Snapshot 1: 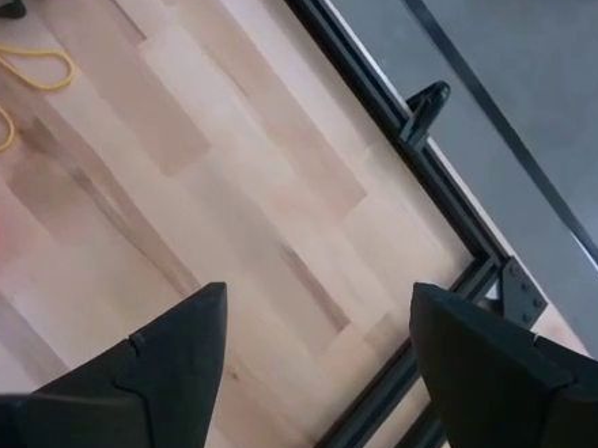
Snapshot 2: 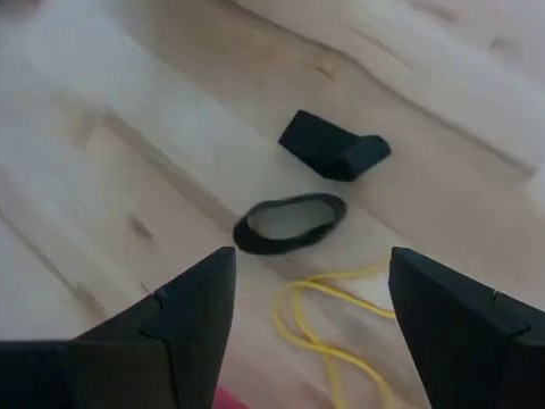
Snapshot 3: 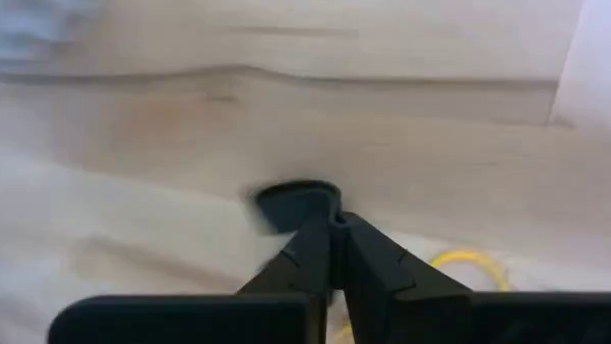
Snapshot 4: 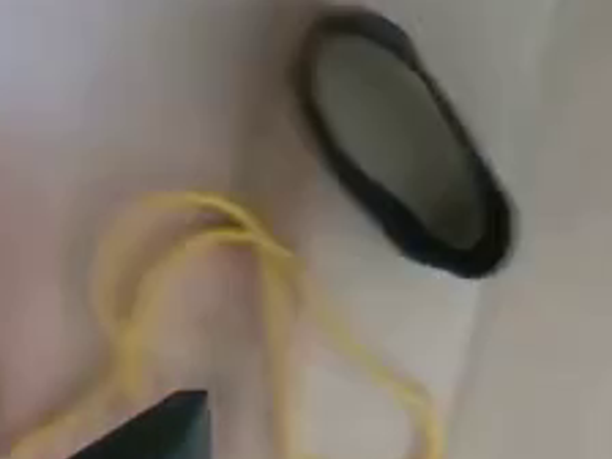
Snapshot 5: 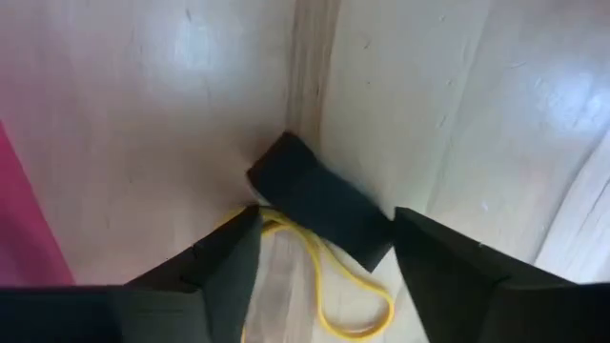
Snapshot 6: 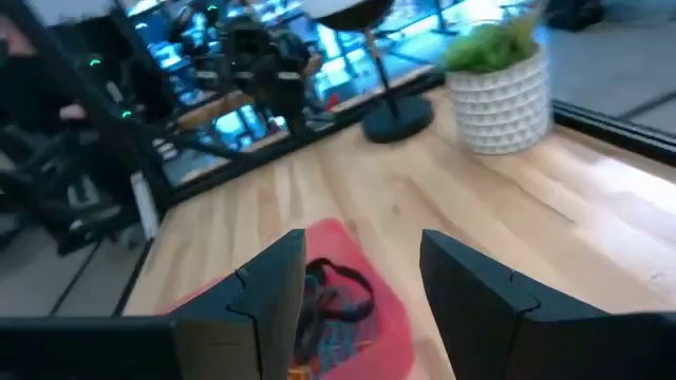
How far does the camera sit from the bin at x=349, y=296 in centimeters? 38.5 cm
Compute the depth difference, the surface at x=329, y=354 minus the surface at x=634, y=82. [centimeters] -194.1 cm
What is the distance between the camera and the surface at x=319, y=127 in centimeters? 81.6 cm
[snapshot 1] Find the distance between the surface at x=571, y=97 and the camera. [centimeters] 189.5 cm
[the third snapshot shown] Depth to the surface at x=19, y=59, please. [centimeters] 17.2 cm
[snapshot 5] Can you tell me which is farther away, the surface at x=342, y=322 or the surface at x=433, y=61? the surface at x=342, y=322
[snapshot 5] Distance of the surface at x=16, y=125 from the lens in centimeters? 8.8 cm
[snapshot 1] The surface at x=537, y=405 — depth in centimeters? 6.4 cm
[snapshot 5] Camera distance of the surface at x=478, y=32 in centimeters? 9.1 cm
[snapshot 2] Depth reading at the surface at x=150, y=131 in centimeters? 23.0 cm
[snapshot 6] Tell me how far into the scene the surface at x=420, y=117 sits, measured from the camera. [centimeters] 64.6 cm
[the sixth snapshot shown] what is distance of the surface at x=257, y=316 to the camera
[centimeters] 5.8 cm
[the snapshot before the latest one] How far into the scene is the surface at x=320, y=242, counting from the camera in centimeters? 11.1 cm
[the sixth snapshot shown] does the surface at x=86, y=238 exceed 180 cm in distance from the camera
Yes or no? no
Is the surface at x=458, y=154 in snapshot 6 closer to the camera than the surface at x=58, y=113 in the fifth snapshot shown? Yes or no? no
